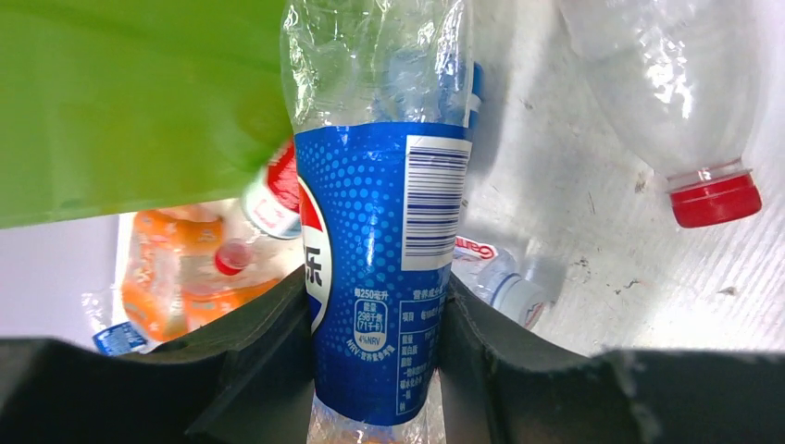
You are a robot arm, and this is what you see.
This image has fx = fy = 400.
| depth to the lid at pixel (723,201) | 17.6 centimeters. |
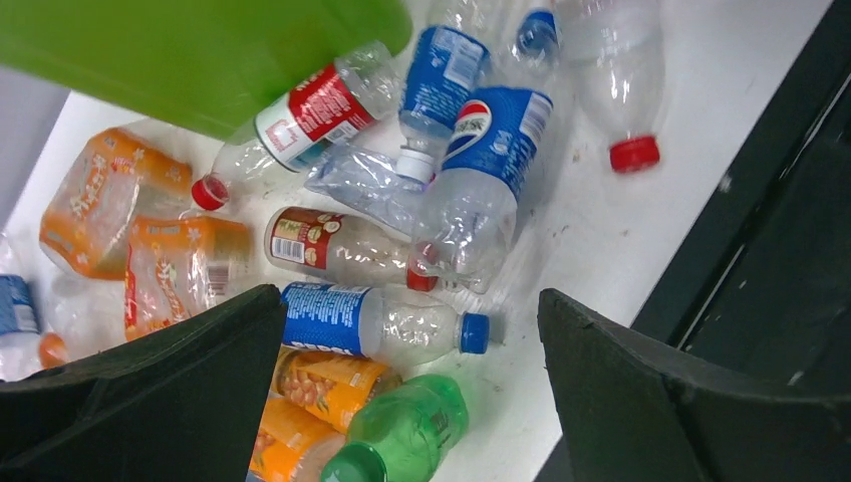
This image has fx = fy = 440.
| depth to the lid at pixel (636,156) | 29.6 centimeters. |
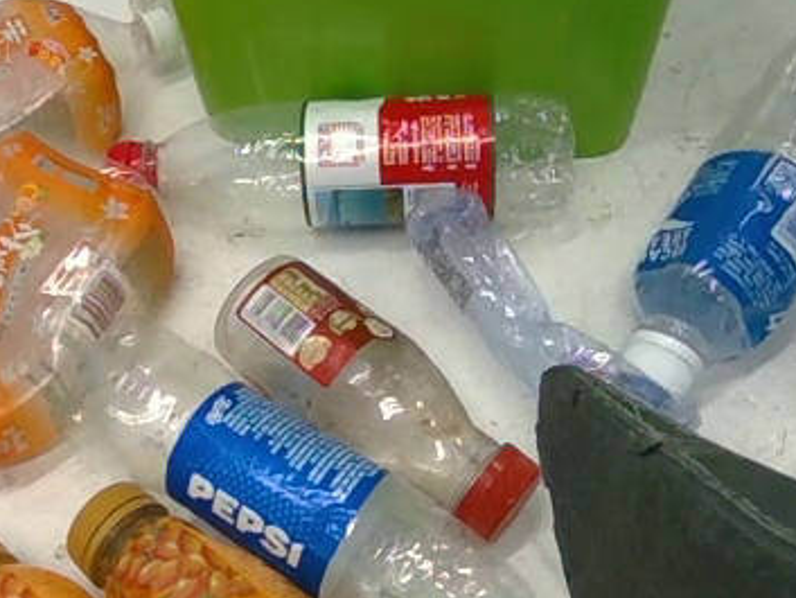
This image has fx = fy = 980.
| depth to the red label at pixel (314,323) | 41.1 centimeters. |
